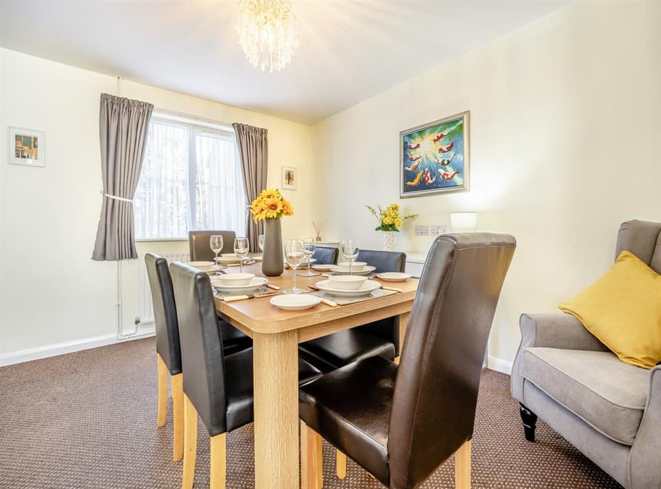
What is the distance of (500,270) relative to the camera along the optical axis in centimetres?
86

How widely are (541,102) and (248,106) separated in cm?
291

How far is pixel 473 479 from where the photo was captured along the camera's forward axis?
1.29m

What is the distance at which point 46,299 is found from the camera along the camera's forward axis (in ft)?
8.61

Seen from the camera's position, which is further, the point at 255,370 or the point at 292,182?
the point at 292,182

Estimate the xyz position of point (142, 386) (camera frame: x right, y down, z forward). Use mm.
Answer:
(-1294, 978, 2117)

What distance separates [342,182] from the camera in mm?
3816

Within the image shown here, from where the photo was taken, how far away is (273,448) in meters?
0.95

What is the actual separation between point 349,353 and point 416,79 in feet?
8.73

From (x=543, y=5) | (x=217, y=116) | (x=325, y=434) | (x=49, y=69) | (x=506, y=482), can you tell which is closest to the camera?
(x=325, y=434)

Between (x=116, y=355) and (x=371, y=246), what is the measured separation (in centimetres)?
262

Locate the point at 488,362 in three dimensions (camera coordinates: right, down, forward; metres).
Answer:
(1.24, 0.92, 2.41)

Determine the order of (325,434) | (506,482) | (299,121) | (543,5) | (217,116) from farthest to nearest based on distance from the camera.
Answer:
(299,121) > (217,116) > (543,5) > (506,482) > (325,434)

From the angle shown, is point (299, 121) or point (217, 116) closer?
point (217, 116)

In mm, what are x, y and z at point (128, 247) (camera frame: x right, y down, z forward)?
(-1911, 31, 2912)

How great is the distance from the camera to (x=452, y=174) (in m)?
2.64

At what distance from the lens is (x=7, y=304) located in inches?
97.5

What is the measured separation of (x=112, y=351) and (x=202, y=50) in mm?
2667

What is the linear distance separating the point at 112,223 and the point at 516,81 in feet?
11.7

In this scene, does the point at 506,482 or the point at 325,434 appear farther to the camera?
the point at 506,482

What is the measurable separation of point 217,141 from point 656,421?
391 cm

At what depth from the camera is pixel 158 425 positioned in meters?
1.66

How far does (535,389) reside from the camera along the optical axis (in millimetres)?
1414
